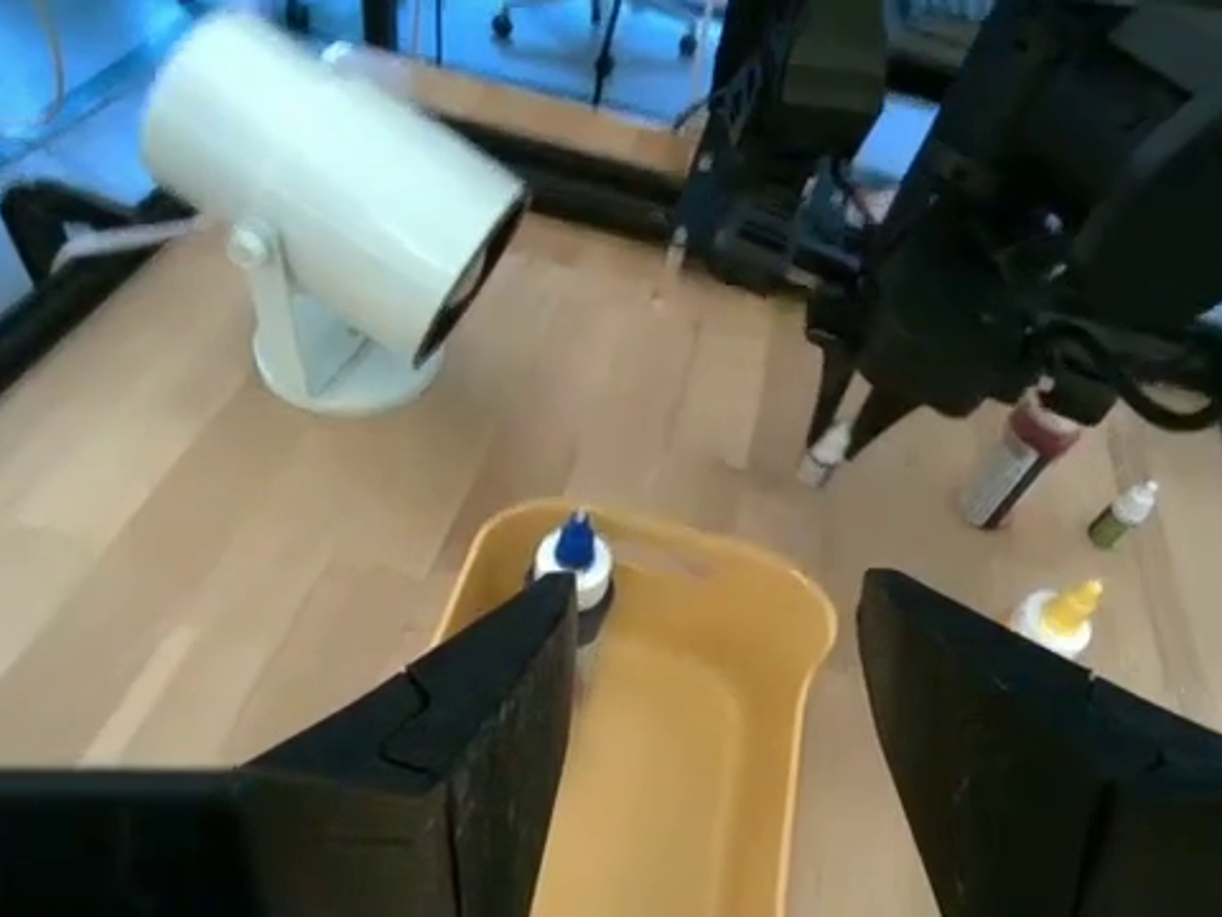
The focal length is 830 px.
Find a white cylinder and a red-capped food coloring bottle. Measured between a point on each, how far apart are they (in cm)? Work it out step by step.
White cylinder: pixel (283, 143), depth ≈ 35.0 cm
Red-capped food coloring bottle: pixel (1042, 434), depth ≈ 41.2 cm
Difference across the image ≈ 37.4 cm
Depth difference = 41.2 - 35.0 = 6.2 cm
Straight-line distance = √(difference across the image² + depth difference²) = √(37.4² + 6.2²) = 37.9 cm
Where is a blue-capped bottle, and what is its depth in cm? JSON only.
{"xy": [574, 551], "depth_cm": 29.1}
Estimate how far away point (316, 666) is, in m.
0.354
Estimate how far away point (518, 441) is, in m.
0.459
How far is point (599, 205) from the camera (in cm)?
60.5
